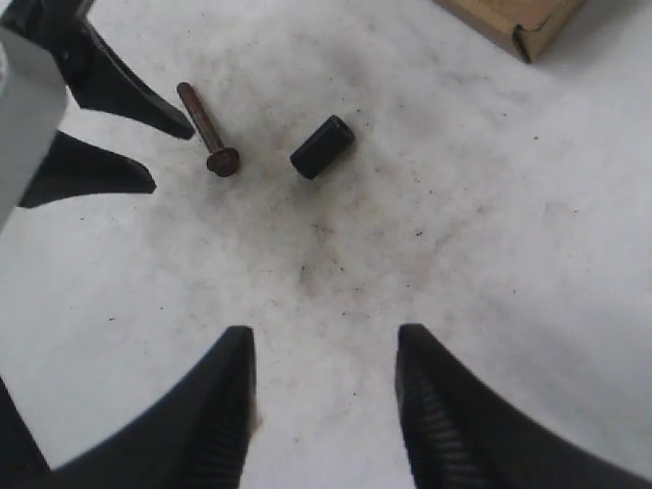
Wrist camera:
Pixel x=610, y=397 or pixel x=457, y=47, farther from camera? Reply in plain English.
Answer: Given pixel x=610, y=397 and pixel x=457, y=47, the farther one from the lens is pixel x=457, y=47.
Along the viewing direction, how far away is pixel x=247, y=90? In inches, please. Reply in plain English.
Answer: The range from the camera to pixel x=247, y=90 is 12.1in.
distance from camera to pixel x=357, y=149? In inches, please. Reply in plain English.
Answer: Pixel x=357, y=149 is at a depth of 10.7in.
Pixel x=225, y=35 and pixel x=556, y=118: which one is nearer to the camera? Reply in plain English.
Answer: Looking at pixel x=225, y=35 and pixel x=556, y=118, what sits nearer the lens is pixel x=556, y=118.
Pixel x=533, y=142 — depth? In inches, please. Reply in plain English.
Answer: Pixel x=533, y=142 has a depth from the camera of 9.1in.
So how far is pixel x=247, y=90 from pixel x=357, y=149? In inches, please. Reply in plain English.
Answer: The 3D distance between pixel x=247, y=90 and pixel x=357, y=149 comes to 3.4in.
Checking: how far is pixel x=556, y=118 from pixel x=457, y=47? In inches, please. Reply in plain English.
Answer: The Euclidean distance from pixel x=556, y=118 to pixel x=457, y=47 measures 2.4in.
